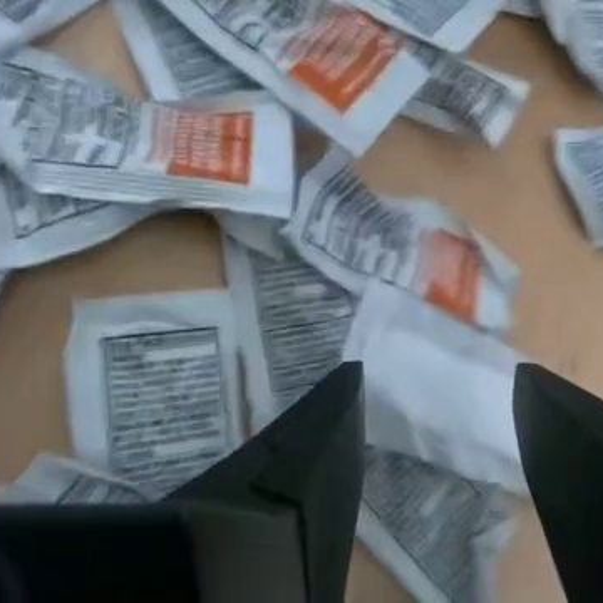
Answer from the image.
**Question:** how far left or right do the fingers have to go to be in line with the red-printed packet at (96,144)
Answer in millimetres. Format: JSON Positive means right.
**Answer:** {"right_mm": -63}

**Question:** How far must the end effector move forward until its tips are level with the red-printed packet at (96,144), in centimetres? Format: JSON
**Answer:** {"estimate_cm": 0.8}

